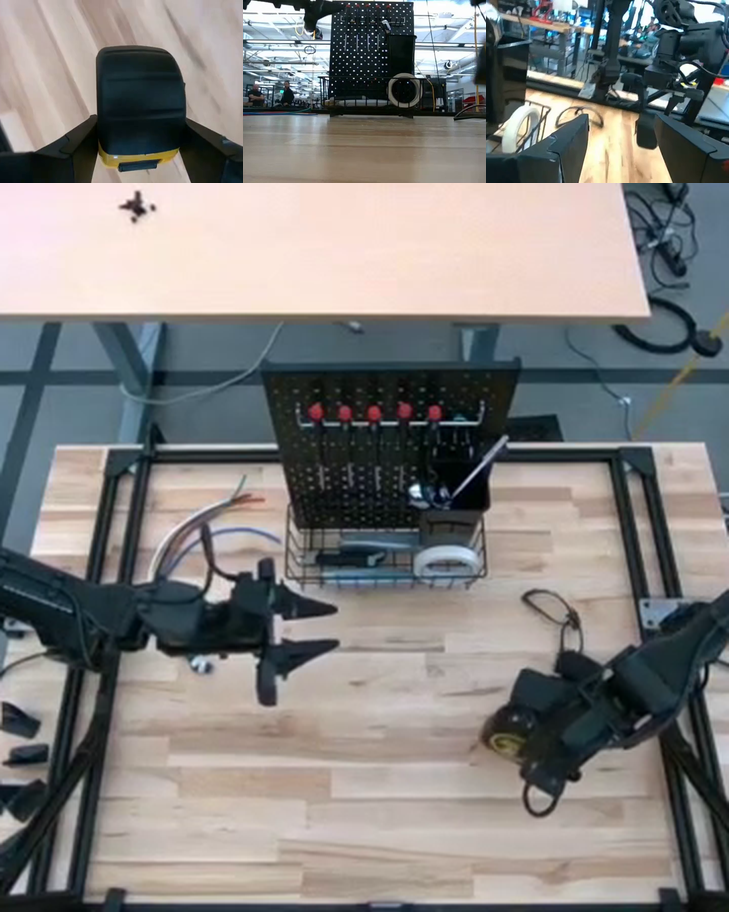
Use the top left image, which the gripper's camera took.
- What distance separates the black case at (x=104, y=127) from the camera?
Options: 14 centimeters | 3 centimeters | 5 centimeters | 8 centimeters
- 8 centimeters
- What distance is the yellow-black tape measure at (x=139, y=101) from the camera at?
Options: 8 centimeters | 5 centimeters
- 8 centimeters
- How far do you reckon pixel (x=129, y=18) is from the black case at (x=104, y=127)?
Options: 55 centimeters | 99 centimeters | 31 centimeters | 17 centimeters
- 17 centimeters
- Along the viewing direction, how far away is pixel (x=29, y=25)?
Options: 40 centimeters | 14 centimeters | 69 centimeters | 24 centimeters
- 24 centimeters
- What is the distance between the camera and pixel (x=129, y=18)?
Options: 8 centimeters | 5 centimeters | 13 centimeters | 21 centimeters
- 21 centimeters
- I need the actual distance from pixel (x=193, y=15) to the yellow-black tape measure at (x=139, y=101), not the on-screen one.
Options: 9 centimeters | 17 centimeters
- 17 centimeters
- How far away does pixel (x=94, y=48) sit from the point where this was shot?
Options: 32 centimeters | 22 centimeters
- 22 centimeters
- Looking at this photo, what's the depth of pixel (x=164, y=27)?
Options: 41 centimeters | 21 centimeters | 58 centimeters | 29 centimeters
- 21 centimeters
